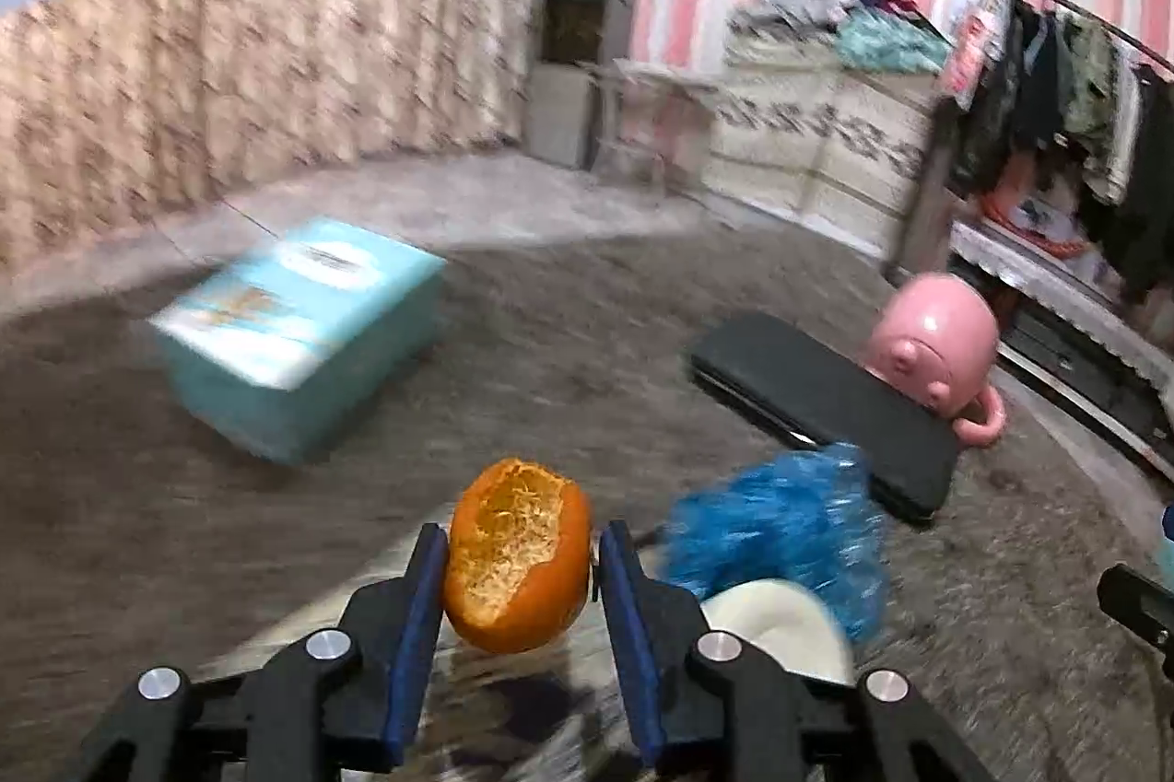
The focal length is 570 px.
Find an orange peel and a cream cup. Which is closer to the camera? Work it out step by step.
Orange peel: pixel (518, 569), depth ≈ 10.3 cm
Cream cup: pixel (776, 624), depth ≈ 13.2 cm
Comparison: 10.3 < 13.2
Closer to the camera: orange peel
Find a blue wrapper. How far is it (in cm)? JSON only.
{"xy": [780, 542], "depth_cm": 15.0}
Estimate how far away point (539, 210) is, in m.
2.044
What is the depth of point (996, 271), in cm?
138.4
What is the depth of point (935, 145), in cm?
140.0
